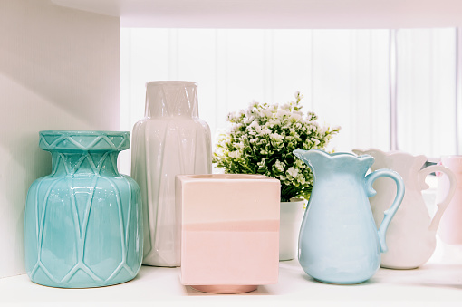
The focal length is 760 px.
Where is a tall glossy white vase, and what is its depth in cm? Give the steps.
Pixel: (168, 159)
Edges: (157, 264), (175, 81)
Apparent span = sqrt((175 - 157)^2 + (264 - 81)^2) = 184 px
Real span ≈ 27.5 cm
Depth = focal length * real span / apparent span = 760 * 27.5 / 184 = 113.6 cm
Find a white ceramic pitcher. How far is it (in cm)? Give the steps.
Pixel: (410, 211)
Edges: (401, 152), (413, 268)
Apparent span = sqrt((413 - 401)^2 + (268 - 152)^2) = 117 px
Real span ≈ 17.2 cm
Depth = focal length * real span / apparent span = 760 * 17.2 / 117 = 111.7 cm
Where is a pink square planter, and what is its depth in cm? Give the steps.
Pixel: (228, 231)
Edges: (224, 175), (234, 292)
Apparent span = sqrt((234 - 224)^2 + (292 - 175)^2) = 117 px
Real span ≈ 15.1 cm
Depth = focal length * real span / apparent span = 760 * 15.1 / 117 = 98.1 cm
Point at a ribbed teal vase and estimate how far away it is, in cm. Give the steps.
Pixel: (83, 213)
Edges: (80, 287), (87, 131)
Apparent span = sqrt((87 - 80)^2 + (287 - 131)^2) = 156 px
Real span ≈ 20.8 cm
Depth = focal length * real span / apparent span = 760 * 20.8 / 156 = 101.3 cm
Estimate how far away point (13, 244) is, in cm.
107.4
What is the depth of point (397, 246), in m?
1.12
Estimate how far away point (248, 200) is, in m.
0.97
